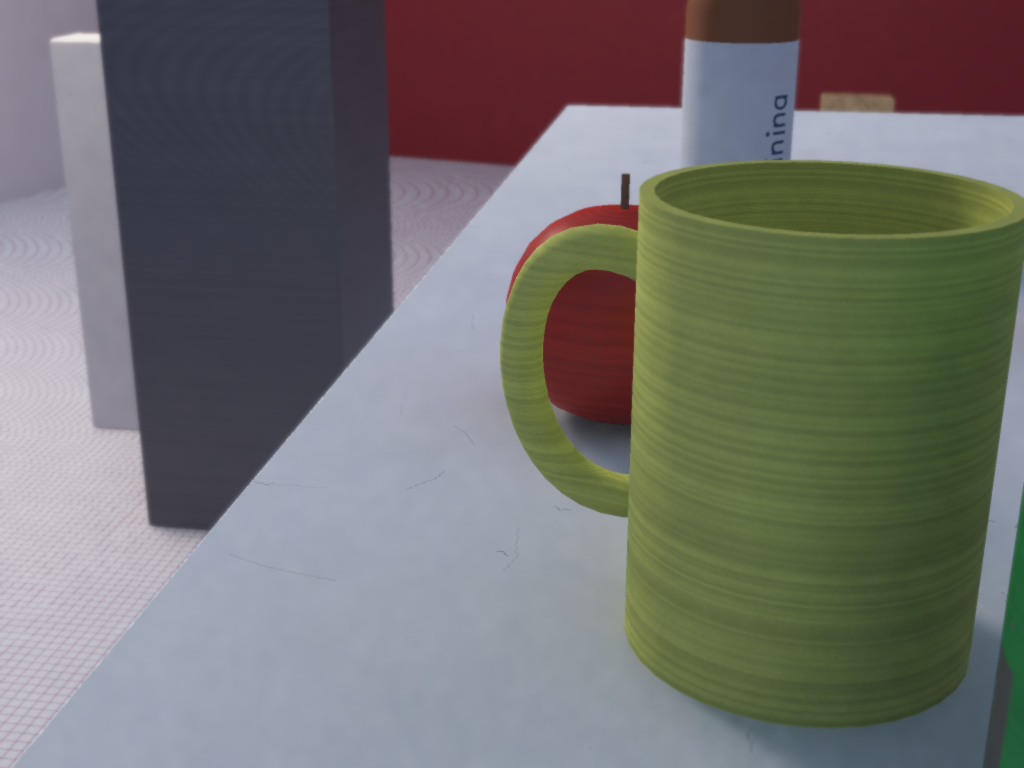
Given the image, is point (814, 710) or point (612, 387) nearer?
point (814, 710)

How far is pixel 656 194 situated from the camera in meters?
0.267

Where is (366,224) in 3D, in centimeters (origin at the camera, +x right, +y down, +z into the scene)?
(-18.9, -20.7, 172.1)

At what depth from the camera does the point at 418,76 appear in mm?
4276

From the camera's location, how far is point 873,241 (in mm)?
224

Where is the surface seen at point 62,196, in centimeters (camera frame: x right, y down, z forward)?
(-128.6, -53.6, 379.2)

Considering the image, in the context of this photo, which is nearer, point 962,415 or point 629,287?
point 962,415

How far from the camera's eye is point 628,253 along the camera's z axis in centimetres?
27.9

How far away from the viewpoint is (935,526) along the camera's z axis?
24.6cm

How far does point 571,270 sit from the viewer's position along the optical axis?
0.289m

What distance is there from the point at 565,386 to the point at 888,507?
0.506 ft

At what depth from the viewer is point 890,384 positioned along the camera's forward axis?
0.764 feet

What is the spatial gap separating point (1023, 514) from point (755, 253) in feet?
0.210

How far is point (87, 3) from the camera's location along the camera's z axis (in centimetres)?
391.0

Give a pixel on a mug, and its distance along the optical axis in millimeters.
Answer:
[796, 426], 237 millimeters

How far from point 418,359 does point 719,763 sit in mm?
243

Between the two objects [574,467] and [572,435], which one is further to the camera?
[572,435]
